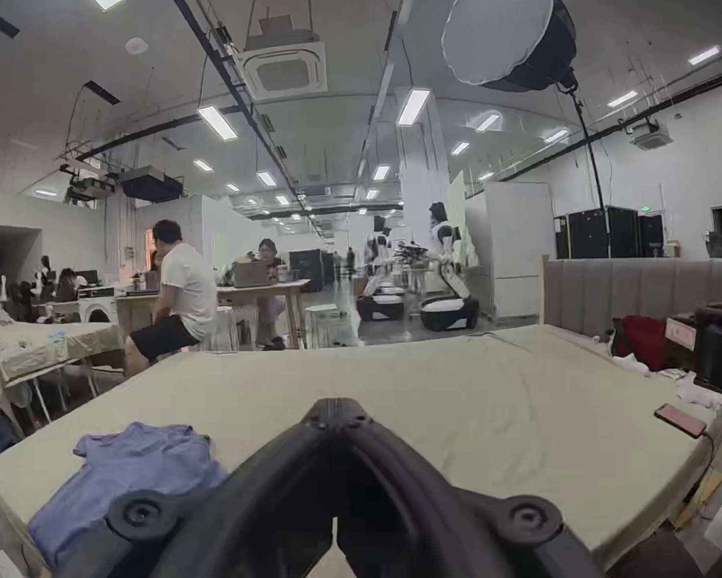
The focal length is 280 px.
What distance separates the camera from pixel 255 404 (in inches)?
29.03

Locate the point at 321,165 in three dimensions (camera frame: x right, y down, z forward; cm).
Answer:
(-122.2, -400.6, 838.8)

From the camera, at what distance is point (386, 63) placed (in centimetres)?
361.4

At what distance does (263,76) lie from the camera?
8.432ft

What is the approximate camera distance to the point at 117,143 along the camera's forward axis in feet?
11.223

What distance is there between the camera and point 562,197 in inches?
247.60

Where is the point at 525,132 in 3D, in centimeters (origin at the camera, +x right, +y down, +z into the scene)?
(501.1, -457.0, 659.0)

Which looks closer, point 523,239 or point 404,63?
point 523,239

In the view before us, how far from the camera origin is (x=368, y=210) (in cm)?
822.4

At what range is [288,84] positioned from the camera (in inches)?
111.31

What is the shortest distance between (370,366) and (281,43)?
3.256m

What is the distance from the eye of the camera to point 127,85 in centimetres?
329.5

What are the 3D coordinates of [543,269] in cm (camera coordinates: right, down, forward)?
(101.5, -10.3, 134.6)

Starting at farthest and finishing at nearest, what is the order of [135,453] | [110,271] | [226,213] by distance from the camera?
1. [226,213]
2. [110,271]
3. [135,453]

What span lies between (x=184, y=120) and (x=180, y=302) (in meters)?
4.172

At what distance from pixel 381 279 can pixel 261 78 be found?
322.0 centimetres

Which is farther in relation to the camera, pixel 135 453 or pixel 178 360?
pixel 178 360

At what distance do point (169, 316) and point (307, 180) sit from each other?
8.230 m

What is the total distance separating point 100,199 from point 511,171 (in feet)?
40.538

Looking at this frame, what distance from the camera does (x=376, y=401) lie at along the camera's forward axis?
75.1cm

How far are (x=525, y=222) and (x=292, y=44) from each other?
3434 millimetres

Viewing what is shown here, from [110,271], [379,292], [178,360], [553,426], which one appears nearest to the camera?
[553,426]
